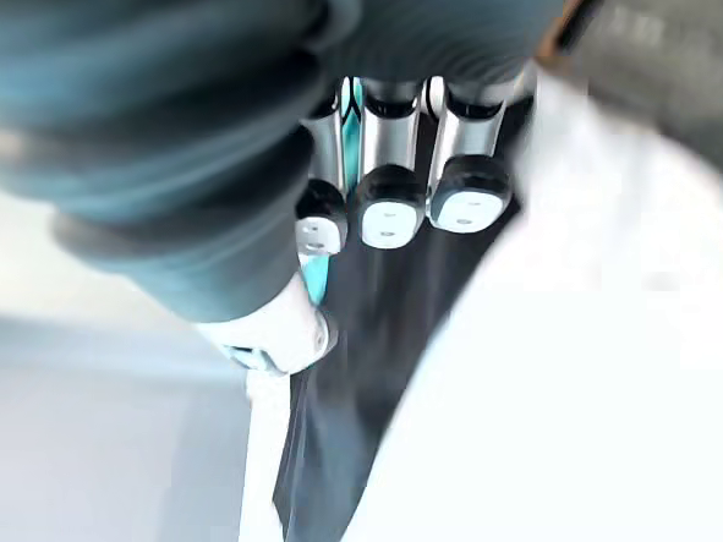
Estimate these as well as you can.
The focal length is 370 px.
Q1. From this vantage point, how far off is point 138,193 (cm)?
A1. 6.1

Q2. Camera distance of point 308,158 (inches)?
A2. 3.0

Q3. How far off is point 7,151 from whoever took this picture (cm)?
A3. 5.2

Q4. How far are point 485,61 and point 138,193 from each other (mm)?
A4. 68

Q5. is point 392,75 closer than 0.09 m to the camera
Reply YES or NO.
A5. YES

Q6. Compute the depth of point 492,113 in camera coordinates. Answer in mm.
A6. 113

